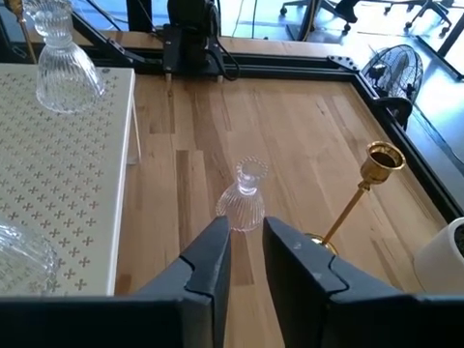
Looking at this frame, how far are the fingertips from the gold candle stick holder @ (x=384, y=162)? (in cm) -> Roughly 21.3 centimeters.
